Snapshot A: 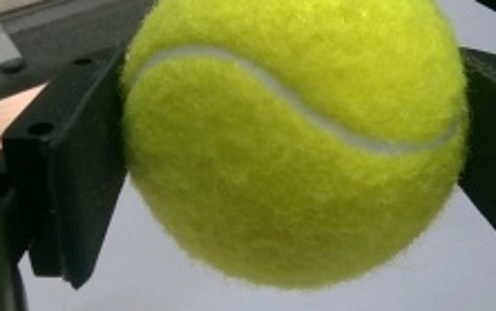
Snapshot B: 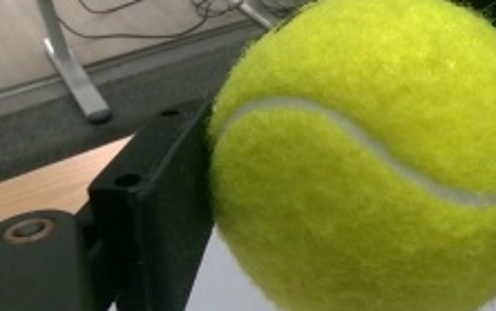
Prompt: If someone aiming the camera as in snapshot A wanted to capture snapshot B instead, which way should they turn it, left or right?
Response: left

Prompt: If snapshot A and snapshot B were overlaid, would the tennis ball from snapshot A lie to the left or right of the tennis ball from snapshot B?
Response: left

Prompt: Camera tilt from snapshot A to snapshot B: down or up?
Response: up

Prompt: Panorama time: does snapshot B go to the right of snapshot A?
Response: no

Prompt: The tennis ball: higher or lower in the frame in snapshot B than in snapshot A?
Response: lower

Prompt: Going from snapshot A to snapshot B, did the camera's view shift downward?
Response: no

